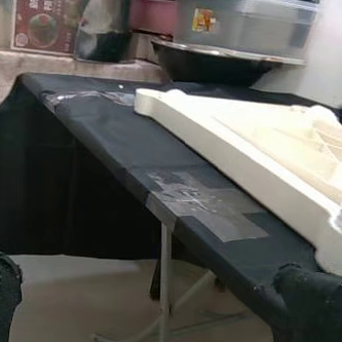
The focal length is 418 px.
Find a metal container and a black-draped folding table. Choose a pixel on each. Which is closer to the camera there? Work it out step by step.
Metal container: pixel (243, 23), depth ≈ 108.4 cm
Black-draped folding table: pixel (99, 145), depth ≈ 57.2 cm
Comparison: 57.2 < 108.4
Answer: black-draped folding table
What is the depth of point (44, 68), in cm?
125.4
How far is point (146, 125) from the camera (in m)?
0.685
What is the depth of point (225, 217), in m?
0.420
